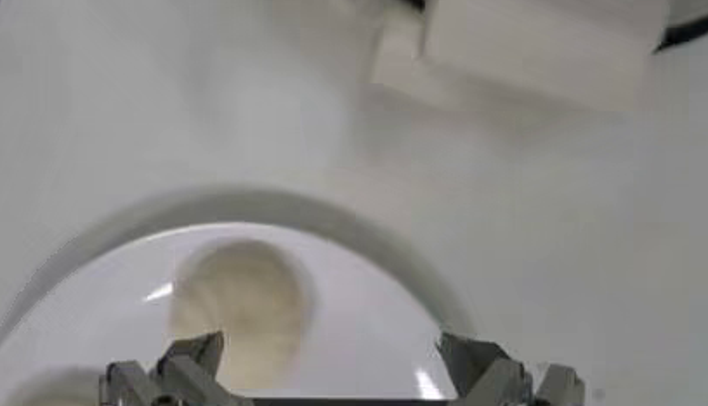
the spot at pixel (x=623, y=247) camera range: 41.0 cm
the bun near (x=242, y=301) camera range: 33.5 cm
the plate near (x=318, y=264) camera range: 34.7 cm
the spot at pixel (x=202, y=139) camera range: 36.5 cm
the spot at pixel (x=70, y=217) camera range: 34.4 cm
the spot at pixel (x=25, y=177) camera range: 34.2 cm
